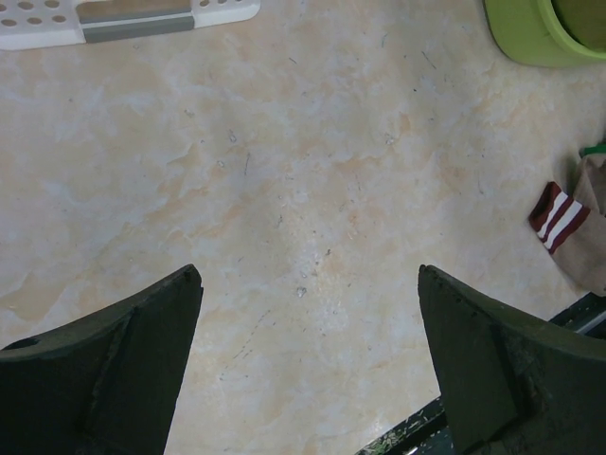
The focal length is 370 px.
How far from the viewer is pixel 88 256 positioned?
26.9cm

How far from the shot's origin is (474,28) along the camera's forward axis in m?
0.41

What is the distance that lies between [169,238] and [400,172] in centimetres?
22.4

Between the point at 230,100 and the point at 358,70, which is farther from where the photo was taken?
the point at 358,70

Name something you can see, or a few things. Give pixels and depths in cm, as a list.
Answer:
- tub [530, 38]: 37.4 cm

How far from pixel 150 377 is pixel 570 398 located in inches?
3.87

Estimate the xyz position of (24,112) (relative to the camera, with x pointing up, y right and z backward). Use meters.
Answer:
(0.081, -0.199, -0.257)

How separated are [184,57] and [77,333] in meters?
0.27

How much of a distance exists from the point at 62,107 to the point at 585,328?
0.60 metres

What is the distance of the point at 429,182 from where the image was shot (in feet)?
1.25

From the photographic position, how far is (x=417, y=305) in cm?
37.3

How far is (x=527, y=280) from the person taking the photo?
43.0cm

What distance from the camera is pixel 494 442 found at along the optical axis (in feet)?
0.28

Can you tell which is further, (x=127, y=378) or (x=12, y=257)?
(x=12, y=257)

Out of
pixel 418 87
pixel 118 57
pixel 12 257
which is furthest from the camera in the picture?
pixel 418 87

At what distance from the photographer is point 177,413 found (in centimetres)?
28.9

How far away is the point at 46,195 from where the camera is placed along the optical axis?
26.1cm

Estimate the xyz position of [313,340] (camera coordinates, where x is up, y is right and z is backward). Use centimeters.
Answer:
(-10.1, 0.5, -33.2)
